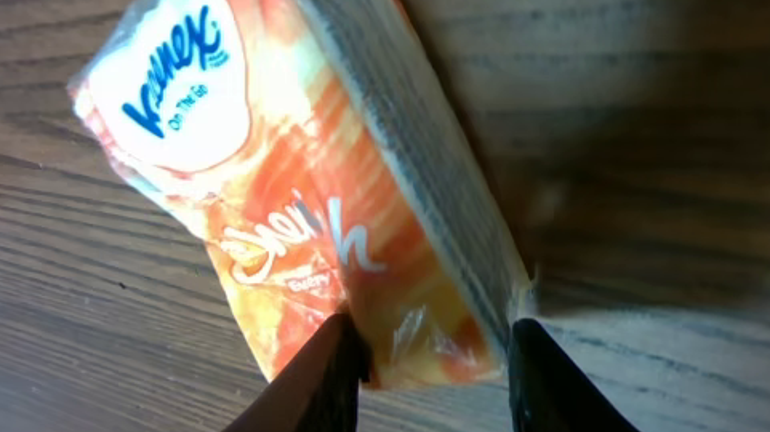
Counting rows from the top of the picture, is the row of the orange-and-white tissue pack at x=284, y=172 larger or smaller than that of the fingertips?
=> Smaller.
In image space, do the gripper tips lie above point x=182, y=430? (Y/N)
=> Y.
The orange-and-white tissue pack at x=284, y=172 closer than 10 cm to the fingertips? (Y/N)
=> Y.
